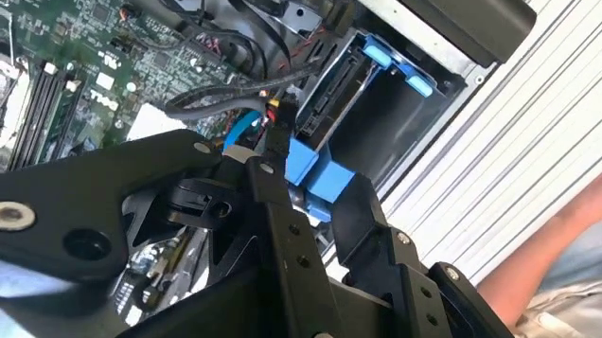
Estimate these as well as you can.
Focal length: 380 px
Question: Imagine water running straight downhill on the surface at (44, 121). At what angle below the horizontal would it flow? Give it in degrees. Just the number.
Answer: 15

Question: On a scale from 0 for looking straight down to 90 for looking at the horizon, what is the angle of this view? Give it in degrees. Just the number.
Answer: 26

